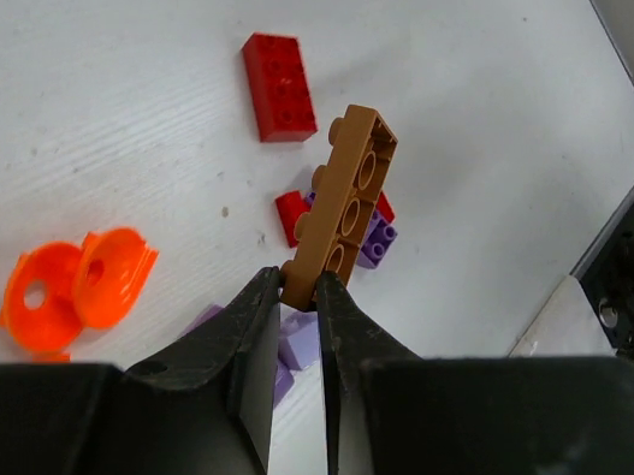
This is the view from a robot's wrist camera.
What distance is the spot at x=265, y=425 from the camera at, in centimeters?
10.8 cm
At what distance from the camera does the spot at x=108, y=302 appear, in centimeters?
21.2 cm
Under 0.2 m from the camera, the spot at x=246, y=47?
no
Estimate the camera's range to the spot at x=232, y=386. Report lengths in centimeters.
7.1 cm
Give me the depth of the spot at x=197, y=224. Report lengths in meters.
0.258 m
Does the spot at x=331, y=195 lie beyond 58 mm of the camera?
yes
